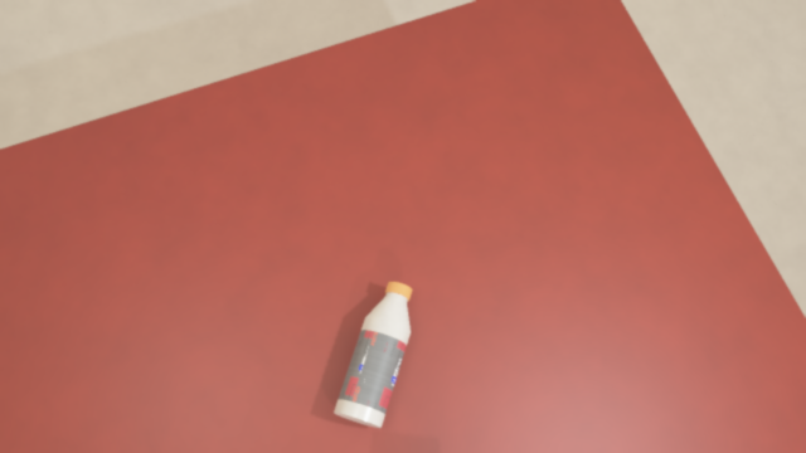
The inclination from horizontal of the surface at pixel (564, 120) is 0°.
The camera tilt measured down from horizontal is 70°.
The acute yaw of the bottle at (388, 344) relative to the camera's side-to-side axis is 73°.
